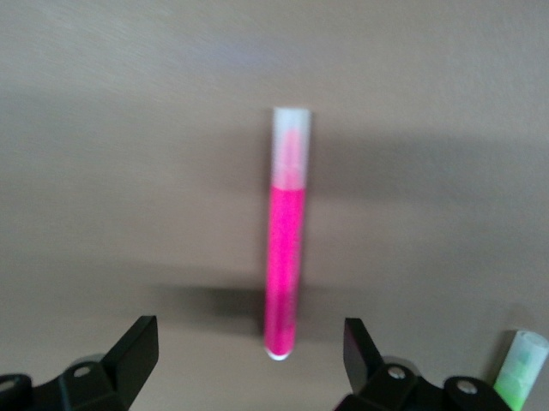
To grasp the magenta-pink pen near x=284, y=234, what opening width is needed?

1.7 centimeters

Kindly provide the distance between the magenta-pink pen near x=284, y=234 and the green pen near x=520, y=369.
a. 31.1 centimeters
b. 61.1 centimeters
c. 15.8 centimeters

c. 15.8 centimeters

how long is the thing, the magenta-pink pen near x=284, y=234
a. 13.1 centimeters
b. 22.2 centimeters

a. 13.1 centimeters

